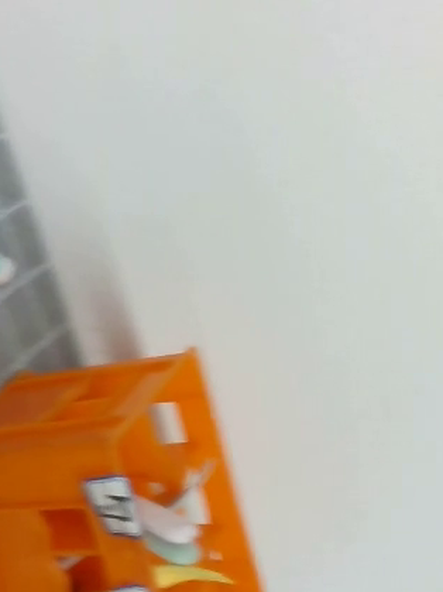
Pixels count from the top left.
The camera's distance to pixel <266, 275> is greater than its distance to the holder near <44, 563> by 14.8 cm.
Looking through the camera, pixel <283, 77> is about 57.2 cm away.
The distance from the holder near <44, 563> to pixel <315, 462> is 25.8 cm.
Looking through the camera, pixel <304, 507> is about 68.0 cm away.
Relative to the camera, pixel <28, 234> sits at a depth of 64.8 cm.
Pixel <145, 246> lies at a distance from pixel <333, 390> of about 17.7 cm.
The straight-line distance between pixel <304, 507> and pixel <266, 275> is 19.7 cm.
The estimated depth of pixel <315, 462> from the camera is 66.2 cm.
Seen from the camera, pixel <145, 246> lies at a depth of 64.5 cm.
